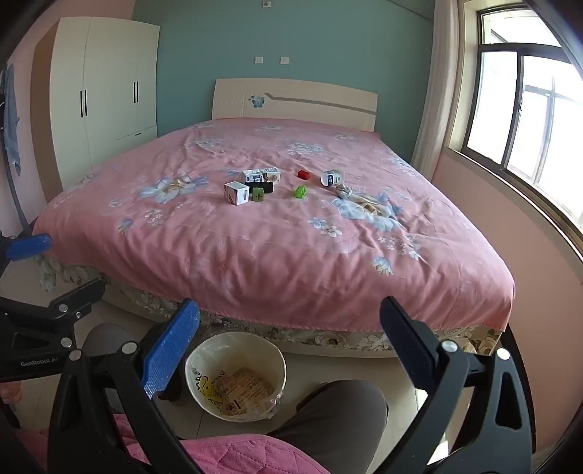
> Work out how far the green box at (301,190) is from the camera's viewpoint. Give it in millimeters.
643 mm or so.
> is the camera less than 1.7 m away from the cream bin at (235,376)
yes
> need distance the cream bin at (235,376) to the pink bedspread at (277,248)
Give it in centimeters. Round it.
approx 54 cm
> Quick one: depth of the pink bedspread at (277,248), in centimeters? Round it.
Roughly 46 cm.
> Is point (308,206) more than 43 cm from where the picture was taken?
yes
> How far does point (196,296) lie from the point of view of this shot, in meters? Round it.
Its depth is about 0.46 m.
